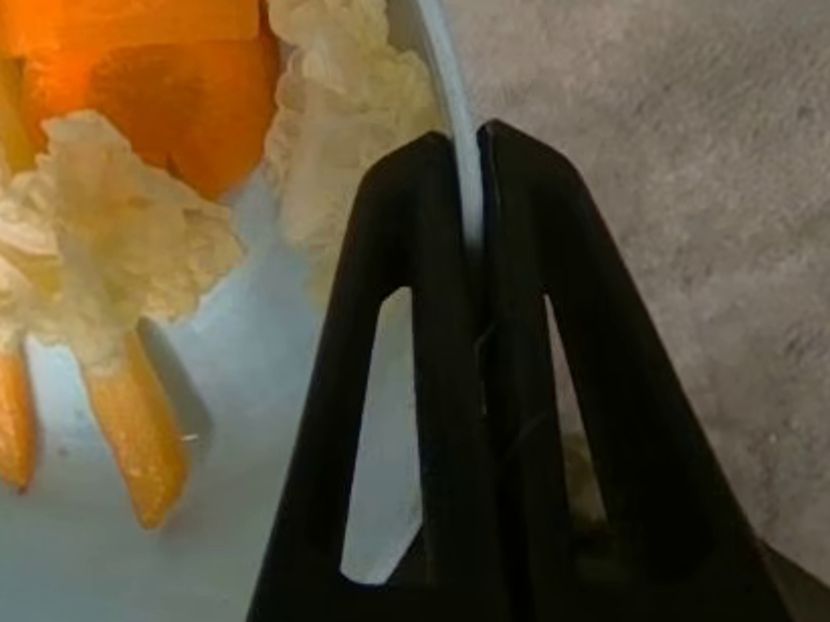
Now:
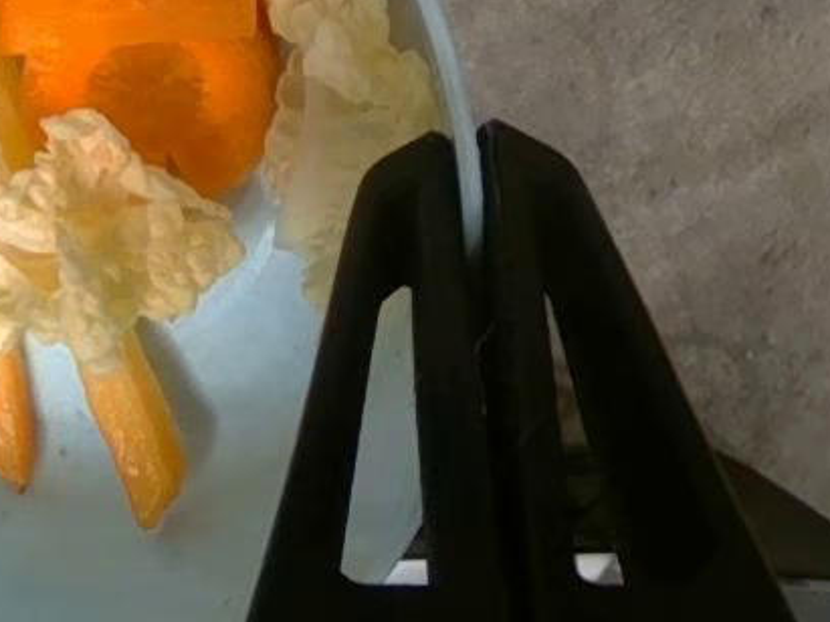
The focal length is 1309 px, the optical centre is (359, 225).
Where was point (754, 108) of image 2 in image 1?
[787, 202]
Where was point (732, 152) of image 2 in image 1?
[764, 244]
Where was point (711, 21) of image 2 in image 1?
[751, 118]
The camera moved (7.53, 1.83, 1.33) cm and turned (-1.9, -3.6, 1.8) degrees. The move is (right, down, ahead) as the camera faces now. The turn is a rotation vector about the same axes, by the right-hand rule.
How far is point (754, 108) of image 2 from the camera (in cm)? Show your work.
Same point in image 1: (787, 202)
Lens distortion: small
Without the rotation = (787, 202) rotated by (1.9, 3.6, -1.8) degrees = (879, 142)
Parallax in x = 879 - 754 = 125 px
Pixels from centre = 879 - 359 = 520 px
Depth = (focal length · move right - pixels from centre · move ahead) / parallax = (1309 · 7.53 - 520 · 1.33) / 125 = (9856.77 - 691.6) / 125 = 9165.17 / 125 = 73.3 cm
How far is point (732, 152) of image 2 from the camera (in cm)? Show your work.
Same point in image 1: (764, 244)
Lens distortion: small
Without the rotation = (764, 244) rotated by (1.9, 3.6, -1.8) degrees = (856, 186)
Parallax in x = 856 - 732 = 124 px
Pixels from centre = 856 - 359 = 497 px
Depth = (focal length · move right - pixels from centre · move ahead) / parallax = (1309 · 7.53 - 497 · 1.33) / 124 = (9856.77 - 661.01) / 124 = 9195.76 / 124 = 74.2 cm
